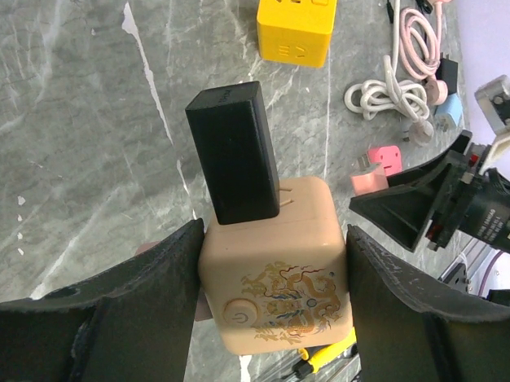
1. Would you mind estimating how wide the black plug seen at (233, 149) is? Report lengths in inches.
The black plug seen at (233, 149) measures 1.1 in across.
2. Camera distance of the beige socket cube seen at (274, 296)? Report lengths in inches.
Looking through the camera, the beige socket cube seen at (274, 296) is about 5.2 in away.
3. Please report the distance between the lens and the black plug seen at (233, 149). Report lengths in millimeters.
The black plug seen at (233, 149) sits 127 mm from the camera.
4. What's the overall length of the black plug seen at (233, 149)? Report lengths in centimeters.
In real life, the black plug seen at (233, 149) is about 5.2 cm long.
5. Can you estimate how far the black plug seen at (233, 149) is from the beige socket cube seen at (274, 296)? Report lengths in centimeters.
A straight line from the beige socket cube seen at (274, 296) to the black plug seen at (233, 149) would be 5.7 cm long.
